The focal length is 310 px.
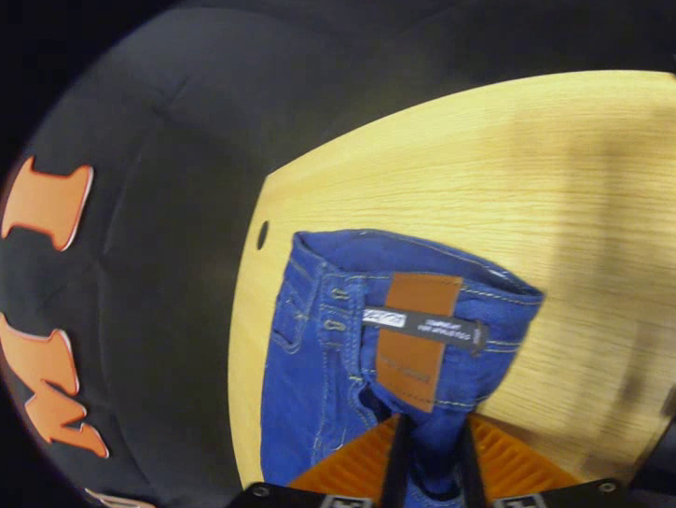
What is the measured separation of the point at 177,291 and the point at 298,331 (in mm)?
443

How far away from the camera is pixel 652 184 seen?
0.067m

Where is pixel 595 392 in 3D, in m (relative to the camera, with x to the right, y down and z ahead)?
(0.094, 0.059, 0.070)

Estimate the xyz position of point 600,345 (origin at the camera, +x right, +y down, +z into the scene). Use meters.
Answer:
(0.097, 0.037, 0.075)

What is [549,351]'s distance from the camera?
93 millimetres

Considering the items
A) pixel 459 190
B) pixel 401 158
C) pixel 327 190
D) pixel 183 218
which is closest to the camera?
pixel 459 190

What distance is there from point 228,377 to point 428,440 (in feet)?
2.092

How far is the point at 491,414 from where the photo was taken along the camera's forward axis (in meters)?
0.106

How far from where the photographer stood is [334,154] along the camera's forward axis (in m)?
0.353

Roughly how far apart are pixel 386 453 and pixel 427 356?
5.1 centimetres

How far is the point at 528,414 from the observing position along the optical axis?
0.091 metres

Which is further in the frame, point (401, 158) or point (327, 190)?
point (327, 190)

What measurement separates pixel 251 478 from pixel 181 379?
0.297 meters

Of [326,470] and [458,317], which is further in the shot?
[458,317]

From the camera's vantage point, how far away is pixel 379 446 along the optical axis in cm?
9.3

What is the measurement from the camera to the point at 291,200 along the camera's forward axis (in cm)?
43.8

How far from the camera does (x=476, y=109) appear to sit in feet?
0.556

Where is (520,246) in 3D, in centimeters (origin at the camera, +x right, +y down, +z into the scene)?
(8.3, -0.6, 11.9)

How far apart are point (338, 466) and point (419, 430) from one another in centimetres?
4.7

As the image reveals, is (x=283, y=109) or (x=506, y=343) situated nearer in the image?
(x=506, y=343)

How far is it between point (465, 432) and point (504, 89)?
0.233 metres

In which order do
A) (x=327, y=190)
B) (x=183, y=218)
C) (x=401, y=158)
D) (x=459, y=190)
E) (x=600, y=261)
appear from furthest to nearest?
(x=183, y=218) → (x=327, y=190) → (x=401, y=158) → (x=459, y=190) → (x=600, y=261)

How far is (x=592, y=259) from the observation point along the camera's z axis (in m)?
0.087
